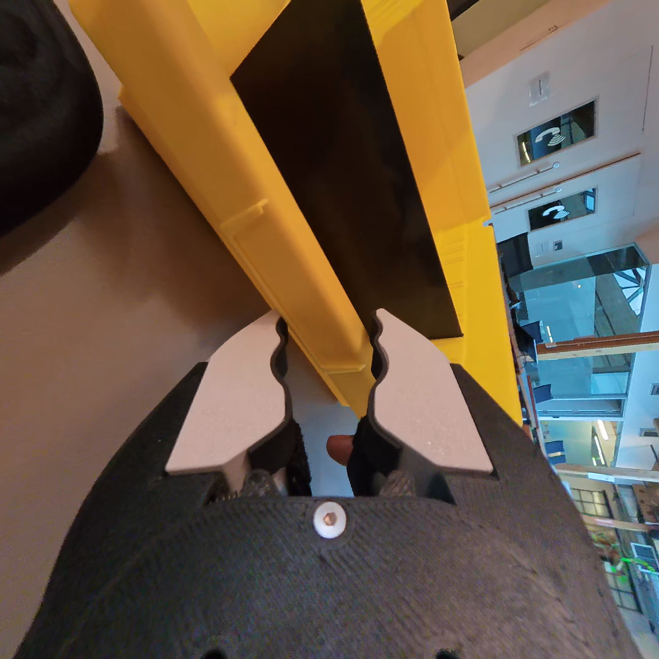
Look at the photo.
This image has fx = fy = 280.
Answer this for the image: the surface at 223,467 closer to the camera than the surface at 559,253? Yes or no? Yes
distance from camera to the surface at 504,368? Around 177 millimeters.
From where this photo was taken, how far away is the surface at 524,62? The depth is 3194 millimeters.
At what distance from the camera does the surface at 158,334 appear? Maybe 102 millimeters.
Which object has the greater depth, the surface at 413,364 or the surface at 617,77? I think the surface at 617,77.
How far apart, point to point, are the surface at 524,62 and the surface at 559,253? approx 2808 millimeters
